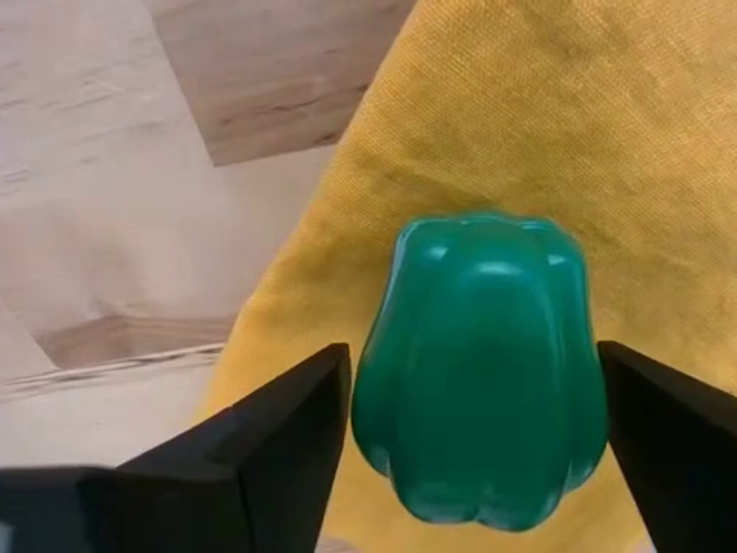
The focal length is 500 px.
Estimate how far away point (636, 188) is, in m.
0.094
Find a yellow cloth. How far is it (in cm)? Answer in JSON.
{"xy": [699, 169], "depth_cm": 9.2}
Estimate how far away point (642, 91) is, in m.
0.084
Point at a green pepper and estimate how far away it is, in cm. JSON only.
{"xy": [478, 377], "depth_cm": 7.9}
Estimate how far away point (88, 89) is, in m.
0.095
